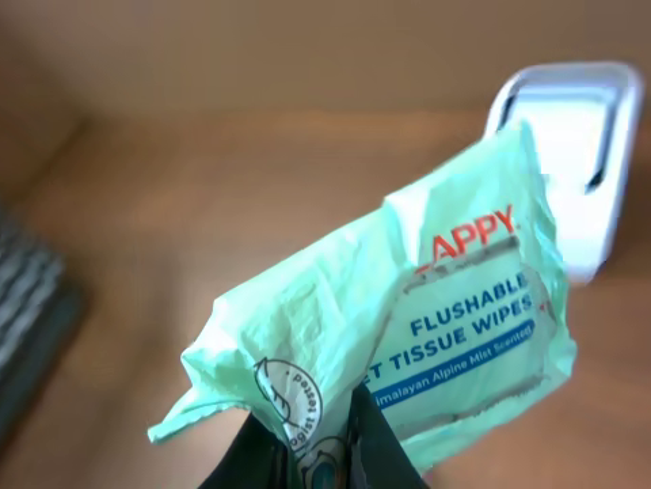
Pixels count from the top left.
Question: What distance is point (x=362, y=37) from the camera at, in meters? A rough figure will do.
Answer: 0.44

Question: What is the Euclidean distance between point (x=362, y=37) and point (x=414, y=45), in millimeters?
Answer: 53

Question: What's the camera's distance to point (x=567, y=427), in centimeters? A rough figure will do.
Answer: 27

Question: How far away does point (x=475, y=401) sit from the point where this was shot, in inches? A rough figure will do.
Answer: 4

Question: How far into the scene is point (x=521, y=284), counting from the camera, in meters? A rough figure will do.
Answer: 0.10

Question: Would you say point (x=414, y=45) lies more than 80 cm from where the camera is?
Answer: No.

